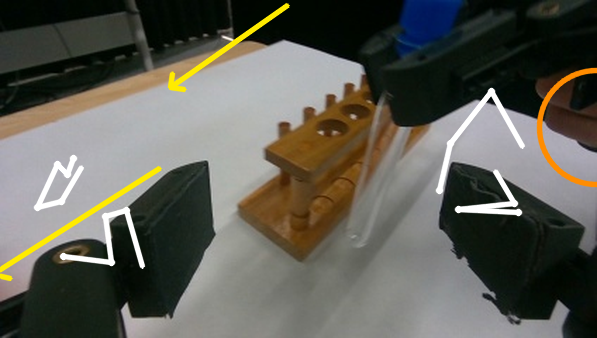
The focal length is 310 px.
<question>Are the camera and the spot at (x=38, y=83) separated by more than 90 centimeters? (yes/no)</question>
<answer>Yes</answer>
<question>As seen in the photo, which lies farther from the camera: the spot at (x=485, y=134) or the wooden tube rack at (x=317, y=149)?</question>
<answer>The spot at (x=485, y=134)</answer>
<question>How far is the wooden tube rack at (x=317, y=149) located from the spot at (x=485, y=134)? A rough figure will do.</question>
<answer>Approximately 28 centimeters</answer>
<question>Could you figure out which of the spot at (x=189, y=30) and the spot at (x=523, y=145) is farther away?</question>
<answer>The spot at (x=189, y=30)</answer>
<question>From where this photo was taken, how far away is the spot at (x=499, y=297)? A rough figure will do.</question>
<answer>Approximately 7 centimeters</answer>
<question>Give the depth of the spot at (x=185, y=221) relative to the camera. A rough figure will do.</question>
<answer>Approximately 8 centimeters</answer>
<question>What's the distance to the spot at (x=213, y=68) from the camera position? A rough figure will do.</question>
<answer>Approximately 48 centimeters</answer>
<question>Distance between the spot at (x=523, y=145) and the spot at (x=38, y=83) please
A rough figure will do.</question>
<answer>Approximately 224 centimeters</answer>
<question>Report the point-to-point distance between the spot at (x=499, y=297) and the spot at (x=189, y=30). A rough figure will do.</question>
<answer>Approximately 255 centimeters</answer>
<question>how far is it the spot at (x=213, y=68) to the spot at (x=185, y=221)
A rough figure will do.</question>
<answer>Approximately 45 centimeters</answer>
